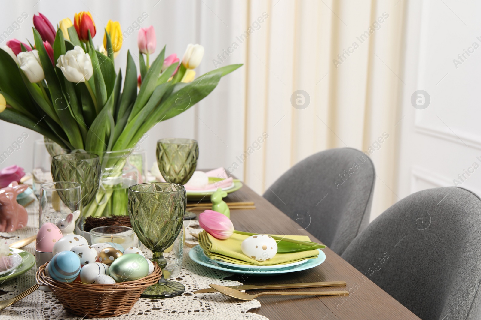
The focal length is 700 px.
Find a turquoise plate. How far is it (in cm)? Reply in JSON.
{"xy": [253, 271], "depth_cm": 105.7}
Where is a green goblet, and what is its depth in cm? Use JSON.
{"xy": [158, 226], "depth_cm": 97.6}
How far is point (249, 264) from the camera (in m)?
1.074
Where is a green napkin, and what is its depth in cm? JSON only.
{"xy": [239, 256], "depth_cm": 108.5}
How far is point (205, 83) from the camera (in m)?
1.284
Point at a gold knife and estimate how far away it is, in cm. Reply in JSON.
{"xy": [276, 287], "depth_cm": 103.2}
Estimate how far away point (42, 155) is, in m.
1.376
